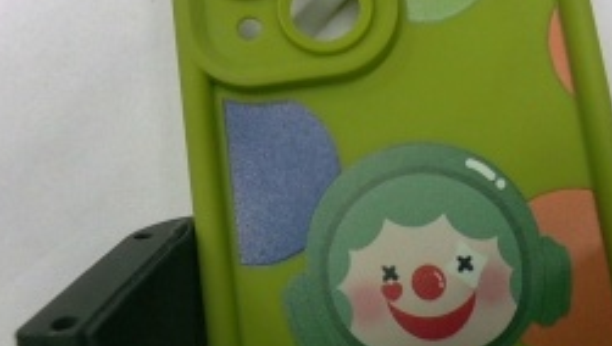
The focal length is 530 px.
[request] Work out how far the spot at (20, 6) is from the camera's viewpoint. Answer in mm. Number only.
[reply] 125
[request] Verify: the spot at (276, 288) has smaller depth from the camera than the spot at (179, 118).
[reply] Yes
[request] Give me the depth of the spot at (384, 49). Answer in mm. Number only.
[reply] 88
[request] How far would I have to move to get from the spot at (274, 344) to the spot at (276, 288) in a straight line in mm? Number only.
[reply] 9
